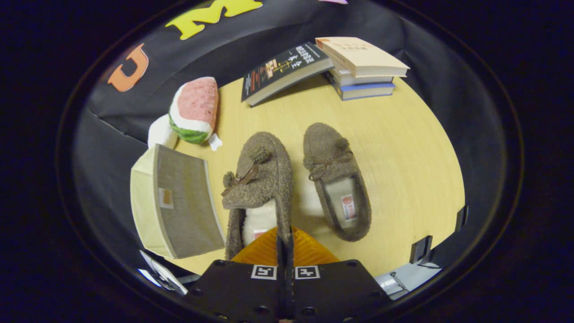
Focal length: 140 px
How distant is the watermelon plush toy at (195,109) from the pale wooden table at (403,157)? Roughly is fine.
Roughly 517mm in a straight line.
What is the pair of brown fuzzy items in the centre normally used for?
Wearing on the feet
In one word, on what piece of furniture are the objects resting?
Table
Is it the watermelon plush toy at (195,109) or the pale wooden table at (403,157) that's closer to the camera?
The pale wooden table, by the look of it.
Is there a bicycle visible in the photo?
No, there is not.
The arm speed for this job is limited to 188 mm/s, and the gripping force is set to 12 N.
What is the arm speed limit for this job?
188 mm/s
